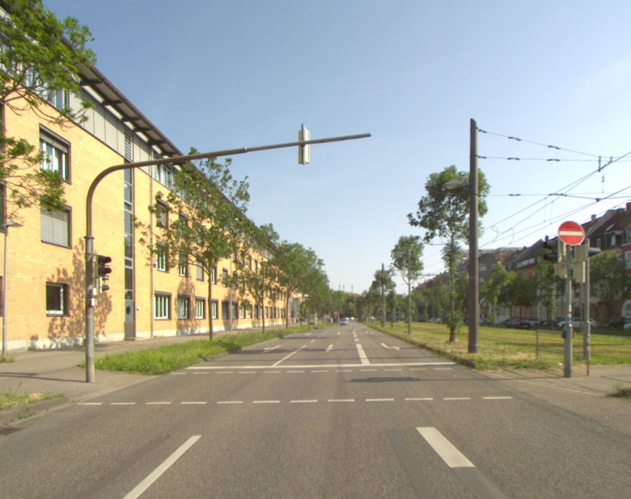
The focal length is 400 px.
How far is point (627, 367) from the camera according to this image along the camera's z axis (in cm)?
1038

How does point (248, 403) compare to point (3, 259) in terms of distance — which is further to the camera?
point (3, 259)

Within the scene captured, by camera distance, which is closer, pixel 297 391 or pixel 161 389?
pixel 297 391

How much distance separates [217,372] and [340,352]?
259 inches

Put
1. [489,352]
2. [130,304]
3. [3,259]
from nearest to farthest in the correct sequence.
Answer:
[489,352] → [3,259] → [130,304]

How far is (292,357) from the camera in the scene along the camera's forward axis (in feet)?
53.8

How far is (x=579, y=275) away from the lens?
1178 centimetres

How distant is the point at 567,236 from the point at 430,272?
43.5 m

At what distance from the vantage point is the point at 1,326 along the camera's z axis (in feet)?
50.5

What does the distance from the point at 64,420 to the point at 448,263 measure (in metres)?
16.3

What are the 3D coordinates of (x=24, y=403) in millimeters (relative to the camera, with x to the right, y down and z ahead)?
(-5548, 2915, 7284)

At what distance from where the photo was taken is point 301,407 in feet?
23.1

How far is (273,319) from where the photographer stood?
227 ft

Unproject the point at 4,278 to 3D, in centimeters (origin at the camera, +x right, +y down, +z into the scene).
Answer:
(-1217, 121, 1584)

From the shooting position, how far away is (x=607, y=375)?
9.40 m

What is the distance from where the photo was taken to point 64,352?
16853mm

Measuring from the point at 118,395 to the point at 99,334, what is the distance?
1425 cm

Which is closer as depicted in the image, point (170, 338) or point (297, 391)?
point (297, 391)

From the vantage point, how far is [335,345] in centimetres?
2127

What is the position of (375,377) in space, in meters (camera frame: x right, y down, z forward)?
(1.61, 3.44, 10.32)

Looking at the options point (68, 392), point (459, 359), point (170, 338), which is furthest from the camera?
point (170, 338)

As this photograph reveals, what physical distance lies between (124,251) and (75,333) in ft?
20.9

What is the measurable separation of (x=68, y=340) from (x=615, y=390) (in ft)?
69.7
